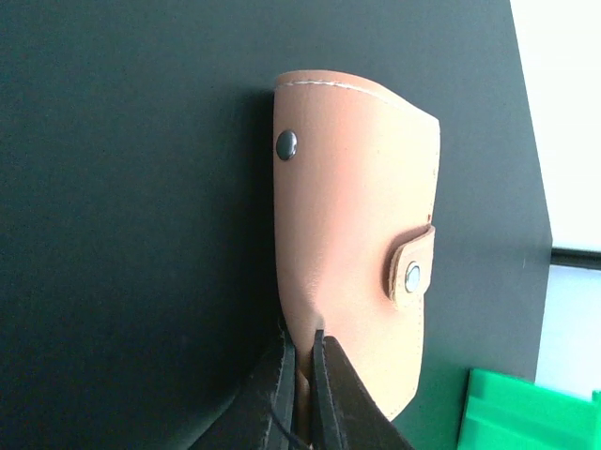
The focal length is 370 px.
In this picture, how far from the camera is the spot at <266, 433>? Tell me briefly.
The spot at <266, 433> sits about 2.0 in away.
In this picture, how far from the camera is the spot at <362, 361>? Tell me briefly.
The spot at <362, 361> sits about 3.9 in away.
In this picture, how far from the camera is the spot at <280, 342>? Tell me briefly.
The spot at <280, 342> sits about 3.3 in away.
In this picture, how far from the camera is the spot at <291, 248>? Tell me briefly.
The spot at <291, 248> sits about 3.2 in away.
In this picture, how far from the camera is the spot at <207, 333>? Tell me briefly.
The spot at <207, 333> sits about 3.3 in away.
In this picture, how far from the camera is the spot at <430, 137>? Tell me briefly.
The spot at <430, 137> sits about 4.4 in away.
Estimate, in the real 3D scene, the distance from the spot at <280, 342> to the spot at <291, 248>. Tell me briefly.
It comes to 0.9 in.
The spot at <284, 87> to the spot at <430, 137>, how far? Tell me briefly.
Around 2.1 in.
